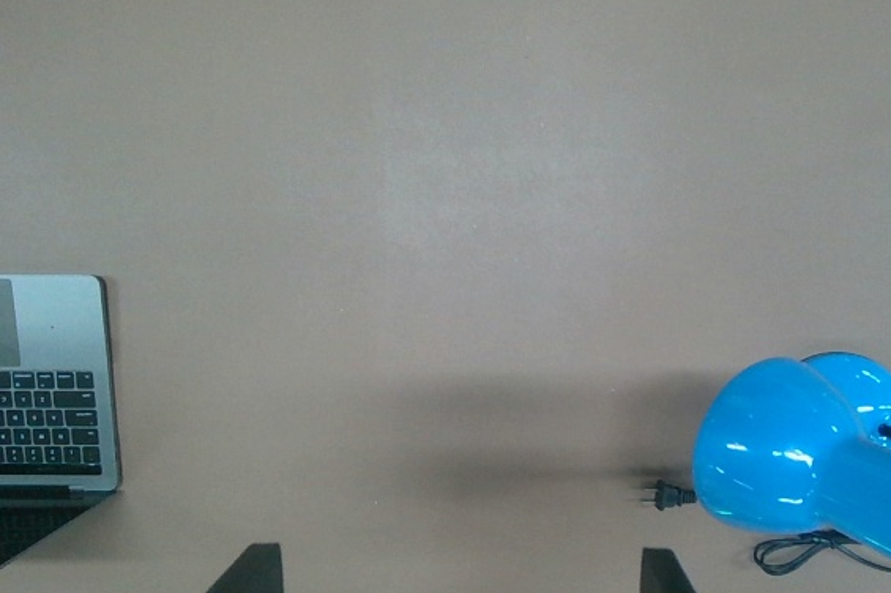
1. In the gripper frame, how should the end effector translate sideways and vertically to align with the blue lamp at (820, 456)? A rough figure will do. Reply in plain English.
To line the gripper up with the blue lamp at (820, 456) in its own frame, it should move 186 mm to the right and 25 mm down.
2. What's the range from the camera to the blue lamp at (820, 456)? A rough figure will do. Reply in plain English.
Looking through the camera, the blue lamp at (820, 456) is about 338 mm away.
